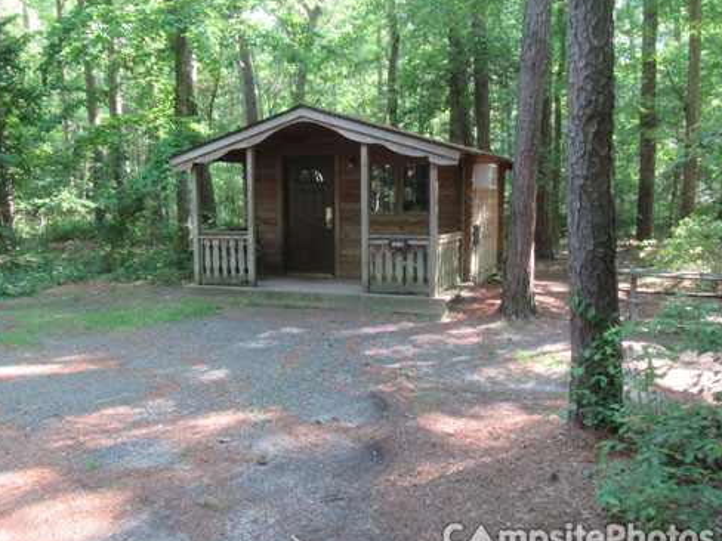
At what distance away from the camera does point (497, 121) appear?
23.5 m

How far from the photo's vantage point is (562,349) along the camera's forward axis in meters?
7.27

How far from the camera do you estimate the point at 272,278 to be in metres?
11.3

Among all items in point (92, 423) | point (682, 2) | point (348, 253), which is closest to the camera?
point (92, 423)

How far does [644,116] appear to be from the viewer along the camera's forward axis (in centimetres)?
1490

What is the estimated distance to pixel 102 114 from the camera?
23760 millimetres

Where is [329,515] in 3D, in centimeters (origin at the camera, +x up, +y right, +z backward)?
(-142, -19, -320)

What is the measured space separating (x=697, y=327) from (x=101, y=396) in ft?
16.2

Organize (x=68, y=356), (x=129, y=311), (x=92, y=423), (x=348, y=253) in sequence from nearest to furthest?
1. (x=92, y=423)
2. (x=68, y=356)
3. (x=129, y=311)
4. (x=348, y=253)

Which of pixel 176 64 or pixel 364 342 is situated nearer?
pixel 364 342

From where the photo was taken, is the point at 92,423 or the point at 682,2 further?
the point at 682,2

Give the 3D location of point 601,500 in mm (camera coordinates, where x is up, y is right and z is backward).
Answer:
(-1081, 1128, -2635)

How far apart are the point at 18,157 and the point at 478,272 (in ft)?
35.6

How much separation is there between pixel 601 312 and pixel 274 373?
351cm

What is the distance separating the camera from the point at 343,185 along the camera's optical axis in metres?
11.1

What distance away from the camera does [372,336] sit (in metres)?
7.84

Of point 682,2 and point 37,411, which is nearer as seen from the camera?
point 37,411

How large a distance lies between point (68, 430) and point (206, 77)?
19.5 meters

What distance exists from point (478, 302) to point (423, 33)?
26.7ft

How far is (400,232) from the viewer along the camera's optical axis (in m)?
10.9

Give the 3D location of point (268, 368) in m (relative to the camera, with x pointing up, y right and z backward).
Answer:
(-1.11, -1.05, -6.25)

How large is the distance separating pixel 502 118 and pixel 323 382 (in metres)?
18.8

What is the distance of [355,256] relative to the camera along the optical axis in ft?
37.0
